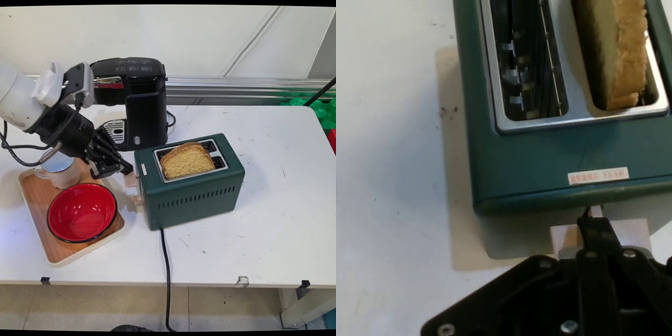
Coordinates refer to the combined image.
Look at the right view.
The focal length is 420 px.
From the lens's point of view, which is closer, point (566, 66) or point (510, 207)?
point (510, 207)

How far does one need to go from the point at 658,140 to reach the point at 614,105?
0.096 feet

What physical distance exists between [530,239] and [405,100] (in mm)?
219

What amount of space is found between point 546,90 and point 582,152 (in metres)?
0.075

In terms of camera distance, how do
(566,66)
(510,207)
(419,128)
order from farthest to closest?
1. (419,128)
2. (566,66)
3. (510,207)

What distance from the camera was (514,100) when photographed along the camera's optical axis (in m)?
0.327

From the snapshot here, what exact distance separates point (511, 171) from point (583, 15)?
0.327 ft

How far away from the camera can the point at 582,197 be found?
0.689 ft

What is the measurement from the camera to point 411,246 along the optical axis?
37.6 centimetres

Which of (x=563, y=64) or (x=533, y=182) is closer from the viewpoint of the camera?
(x=533, y=182)

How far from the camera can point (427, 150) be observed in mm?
407

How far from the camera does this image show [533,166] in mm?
216

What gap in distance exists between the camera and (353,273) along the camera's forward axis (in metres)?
0.371

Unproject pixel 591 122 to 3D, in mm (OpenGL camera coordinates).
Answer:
(46, 24, -222)

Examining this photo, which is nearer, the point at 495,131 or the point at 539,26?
the point at 495,131

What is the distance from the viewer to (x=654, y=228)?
0.294 meters

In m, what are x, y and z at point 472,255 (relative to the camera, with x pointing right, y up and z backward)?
(-0.027, -0.076, -0.371)

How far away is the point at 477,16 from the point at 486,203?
118 mm

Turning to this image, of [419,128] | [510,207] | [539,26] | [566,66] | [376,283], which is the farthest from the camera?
[419,128]

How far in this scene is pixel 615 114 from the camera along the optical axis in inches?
8.71

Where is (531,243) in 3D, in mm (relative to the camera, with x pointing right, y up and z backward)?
(19, -52, -293)

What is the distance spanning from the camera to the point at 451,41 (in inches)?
17.68

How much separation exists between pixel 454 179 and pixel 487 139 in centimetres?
17.8
